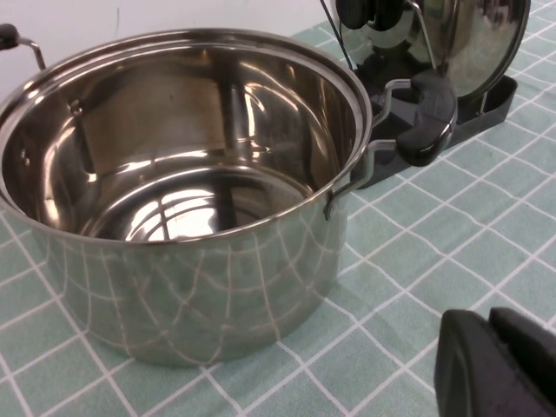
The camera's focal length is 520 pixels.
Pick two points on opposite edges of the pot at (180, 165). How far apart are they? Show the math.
True span ≈ 24.1 cm
Opposite edges: (228, 29), (228, 360)
Span in the image = 360 - 29 = 331 px
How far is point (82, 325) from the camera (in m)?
0.364
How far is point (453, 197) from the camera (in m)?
0.441
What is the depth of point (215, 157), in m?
0.458
